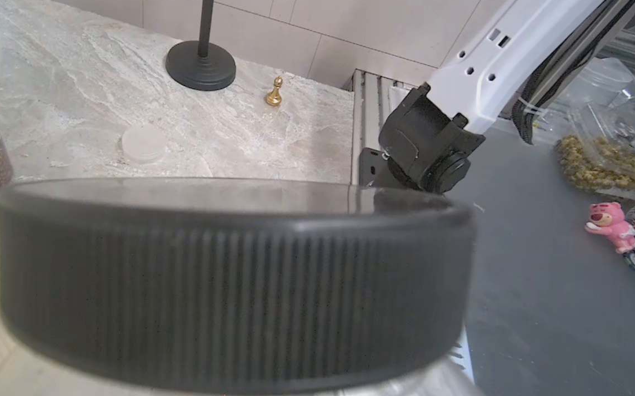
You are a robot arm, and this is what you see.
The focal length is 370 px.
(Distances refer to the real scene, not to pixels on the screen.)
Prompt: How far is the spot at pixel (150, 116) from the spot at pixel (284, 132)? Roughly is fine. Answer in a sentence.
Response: The estimated distance from the spot at pixel (284, 132) to the spot at pixel (150, 116) is 19 cm.

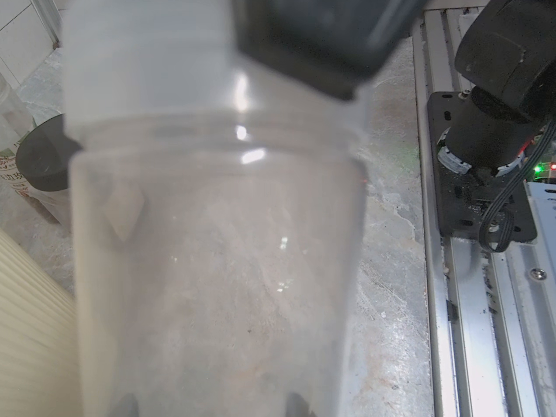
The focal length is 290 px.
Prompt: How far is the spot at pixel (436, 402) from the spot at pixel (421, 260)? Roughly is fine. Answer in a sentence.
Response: The estimated distance from the spot at pixel (421, 260) to the spot at pixel (436, 402) is 11 cm.

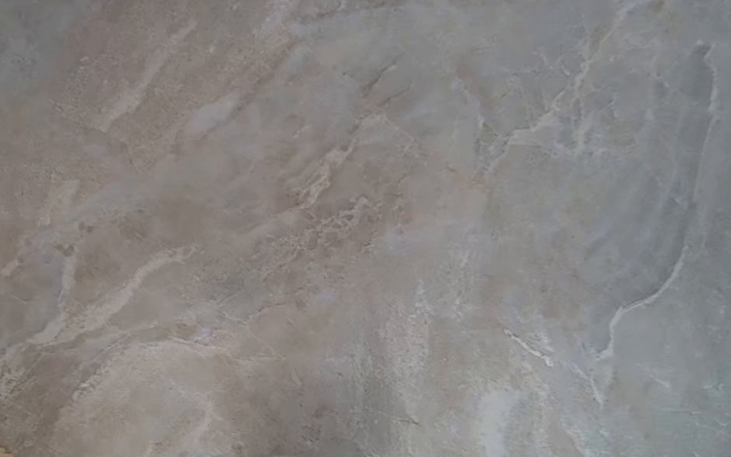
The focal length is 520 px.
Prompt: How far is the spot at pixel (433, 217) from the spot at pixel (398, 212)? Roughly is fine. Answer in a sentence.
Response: The estimated distance from the spot at pixel (398, 212) to the spot at pixel (433, 217) is 2 cm.

